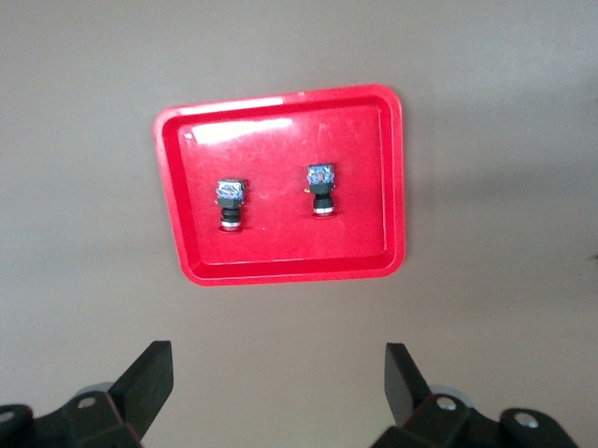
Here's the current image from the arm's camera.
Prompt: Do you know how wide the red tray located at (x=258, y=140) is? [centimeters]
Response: 33.2 cm

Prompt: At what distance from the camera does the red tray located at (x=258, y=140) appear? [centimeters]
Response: 51.0 cm

